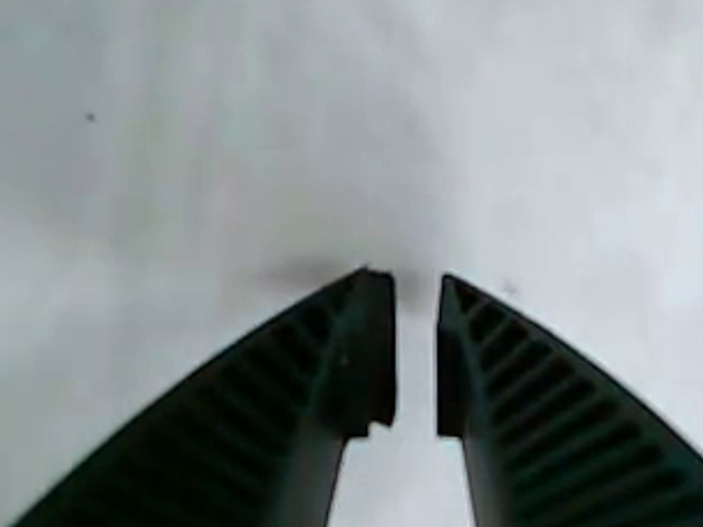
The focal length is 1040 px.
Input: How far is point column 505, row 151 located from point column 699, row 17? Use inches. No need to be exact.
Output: approximately 1 inch
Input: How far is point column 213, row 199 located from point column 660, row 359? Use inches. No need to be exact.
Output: approximately 2 inches
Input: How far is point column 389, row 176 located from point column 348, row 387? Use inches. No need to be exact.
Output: approximately 1 inch
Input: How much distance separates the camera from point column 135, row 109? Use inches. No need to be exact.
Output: approximately 5 inches
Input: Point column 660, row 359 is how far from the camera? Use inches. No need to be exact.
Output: approximately 5 inches
